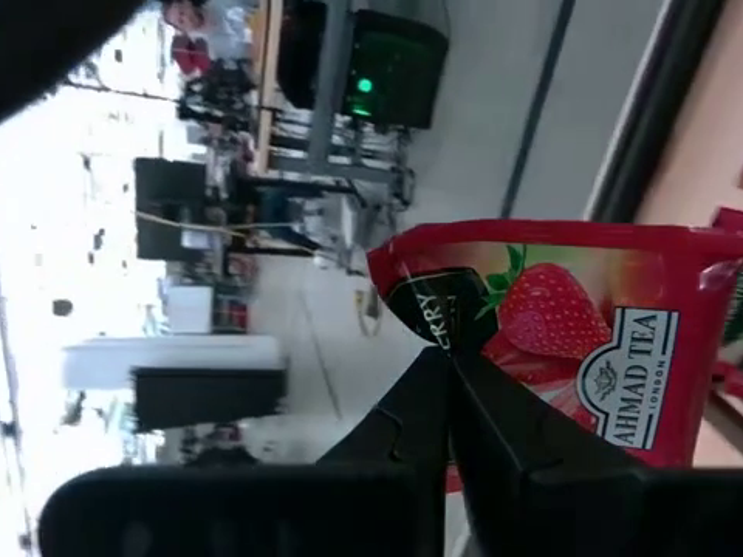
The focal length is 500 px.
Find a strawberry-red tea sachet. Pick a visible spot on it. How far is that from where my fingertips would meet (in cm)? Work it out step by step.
Where the fingertips would meet: at (451, 371), depth ≈ 11.0 cm
Strawberry-red tea sachet: at (585, 302), depth ≈ 9.5 cm
Forward = object depth - fingertip depth = 9.5 - 11.0 = -1.5 cm
Right of the fingertips ≈ 2.4 cm
Down from the fingertips ≈ -1.6 cm
Distance = sqrt(forward^2 + right^2 + down^2) = sqrt((-1.5)^2 + 2.4^2 + (-1.6)^2) = 3.3 cm
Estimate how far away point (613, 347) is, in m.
0.097
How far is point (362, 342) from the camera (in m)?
3.203
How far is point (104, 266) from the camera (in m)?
3.450
